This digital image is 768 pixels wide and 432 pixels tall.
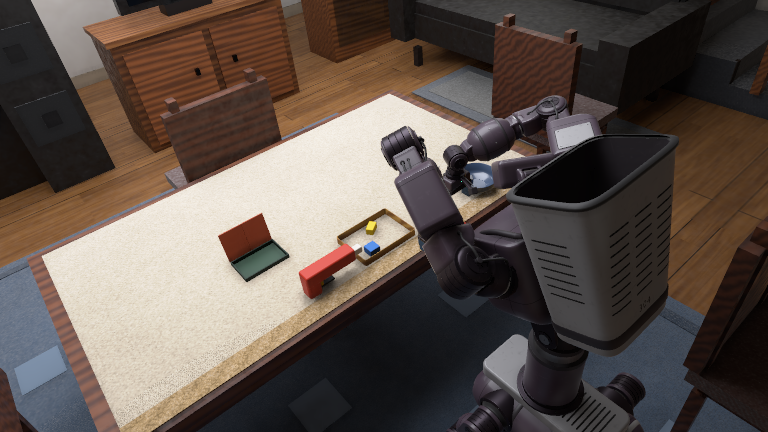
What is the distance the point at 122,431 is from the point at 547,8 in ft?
13.10

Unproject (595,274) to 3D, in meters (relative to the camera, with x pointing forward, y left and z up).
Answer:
(1.019, -0.415, -0.115)

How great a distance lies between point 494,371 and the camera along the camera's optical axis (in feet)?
5.41

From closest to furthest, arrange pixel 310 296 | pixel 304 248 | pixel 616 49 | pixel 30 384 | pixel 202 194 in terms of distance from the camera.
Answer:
pixel 310 296
pixel 304 248
pixel 202 194
pixel 30 384
pixel 616 49

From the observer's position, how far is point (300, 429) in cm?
216.7

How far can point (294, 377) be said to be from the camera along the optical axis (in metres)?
2.36

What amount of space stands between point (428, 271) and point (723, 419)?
1421 millimetres

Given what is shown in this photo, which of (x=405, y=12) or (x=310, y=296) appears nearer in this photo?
(x=310, y=296)

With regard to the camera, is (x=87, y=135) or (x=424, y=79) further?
(x=424, y=79)

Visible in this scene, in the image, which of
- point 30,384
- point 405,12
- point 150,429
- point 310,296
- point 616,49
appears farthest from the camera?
point 405,12

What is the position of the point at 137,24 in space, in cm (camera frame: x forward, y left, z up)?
(376.5, 178.5, 138.7)

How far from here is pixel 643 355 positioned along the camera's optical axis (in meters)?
2.29

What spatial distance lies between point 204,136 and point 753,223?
116.02 inches

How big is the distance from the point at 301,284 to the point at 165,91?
9.062 feet

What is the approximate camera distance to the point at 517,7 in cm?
415.3

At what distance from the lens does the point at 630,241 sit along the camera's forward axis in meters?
1.04

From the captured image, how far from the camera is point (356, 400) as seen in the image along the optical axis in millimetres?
2247

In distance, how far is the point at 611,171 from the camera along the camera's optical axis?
4.042 feet

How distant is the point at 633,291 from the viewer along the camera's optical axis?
109.7cm

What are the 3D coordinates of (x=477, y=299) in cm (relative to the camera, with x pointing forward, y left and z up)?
(261.0, -46.9, -41.9)

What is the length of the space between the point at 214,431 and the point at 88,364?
752 millimetres

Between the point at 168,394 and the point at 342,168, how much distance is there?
1.18 m

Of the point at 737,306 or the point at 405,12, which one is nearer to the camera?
the point at 737,306
